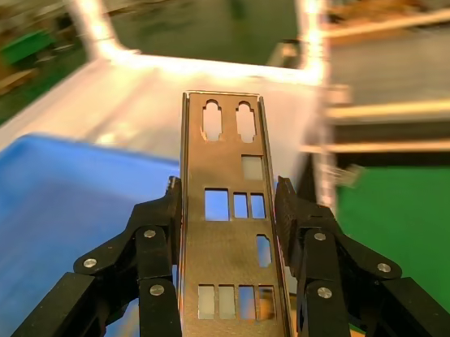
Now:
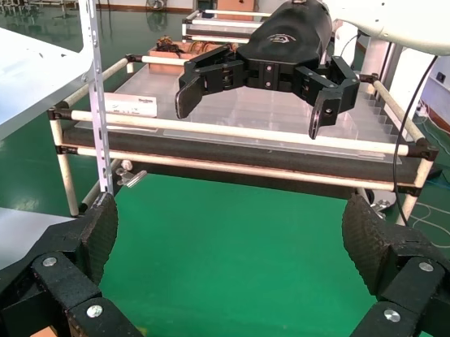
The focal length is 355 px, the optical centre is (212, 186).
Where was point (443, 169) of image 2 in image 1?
out of view
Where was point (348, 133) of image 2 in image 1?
out of view
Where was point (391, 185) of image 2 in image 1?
out of view
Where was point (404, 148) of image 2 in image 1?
out of view
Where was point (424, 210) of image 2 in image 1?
out of view
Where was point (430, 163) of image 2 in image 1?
out of view
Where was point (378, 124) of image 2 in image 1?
out of view
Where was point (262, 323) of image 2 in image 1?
out of view
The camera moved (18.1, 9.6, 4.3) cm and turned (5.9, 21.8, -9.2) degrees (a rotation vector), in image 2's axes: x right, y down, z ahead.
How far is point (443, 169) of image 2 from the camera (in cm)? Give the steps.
Match in image 1: out of view, so can't triangulate
Depth by eye ~ 254.2 cm
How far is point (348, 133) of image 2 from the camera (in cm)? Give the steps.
Match in image 1: out of view, so can't triangulate
Depth by eye ~ 108.6 cm
